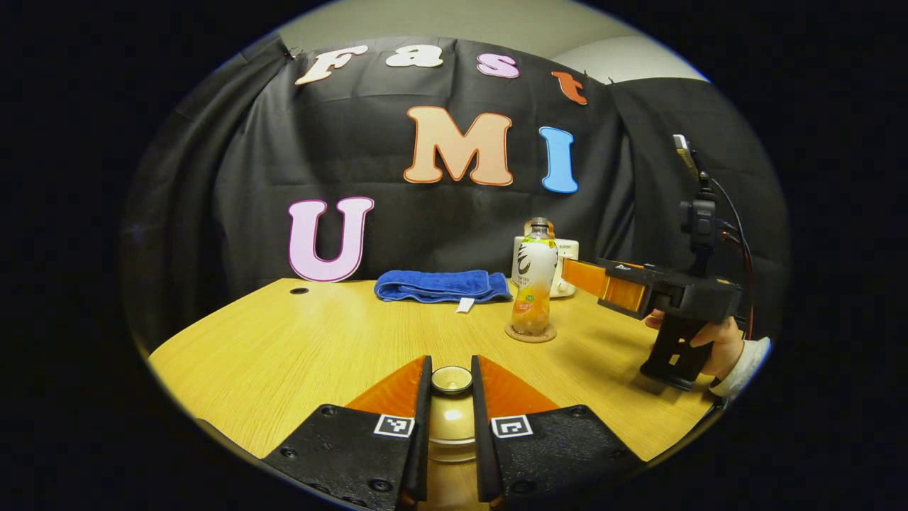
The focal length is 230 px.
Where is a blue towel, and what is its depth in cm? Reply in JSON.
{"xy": [442, 284], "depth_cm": 61.6}
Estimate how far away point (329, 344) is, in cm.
29.7
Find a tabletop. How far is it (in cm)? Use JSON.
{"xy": [284, 347], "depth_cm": 25.4}
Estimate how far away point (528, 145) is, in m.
0.799
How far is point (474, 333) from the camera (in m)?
0.380
